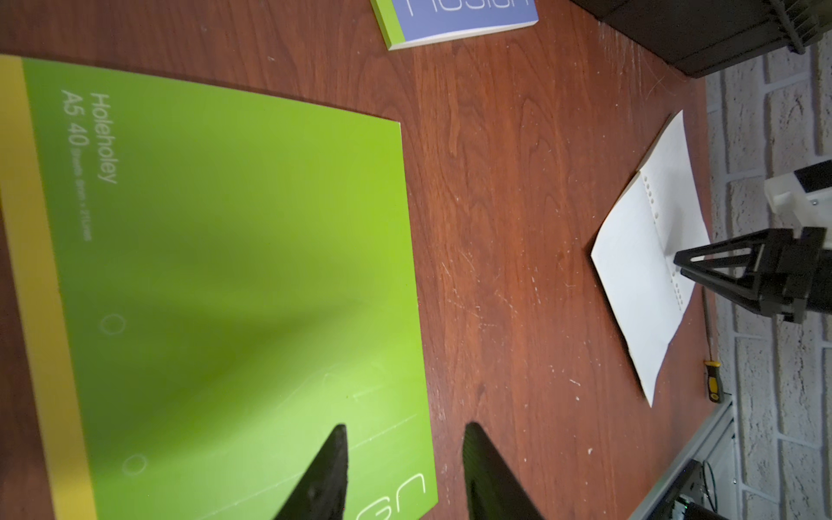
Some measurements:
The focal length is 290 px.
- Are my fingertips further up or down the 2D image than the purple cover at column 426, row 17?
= Down
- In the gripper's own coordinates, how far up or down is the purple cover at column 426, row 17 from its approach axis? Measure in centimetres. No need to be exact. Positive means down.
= -13
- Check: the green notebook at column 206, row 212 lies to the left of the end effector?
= Yes
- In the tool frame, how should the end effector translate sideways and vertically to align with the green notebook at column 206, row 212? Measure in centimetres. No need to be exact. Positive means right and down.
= [-8, -5]
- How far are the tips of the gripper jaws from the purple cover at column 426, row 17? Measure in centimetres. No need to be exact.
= 21
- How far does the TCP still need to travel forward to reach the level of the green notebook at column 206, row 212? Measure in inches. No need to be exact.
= 2
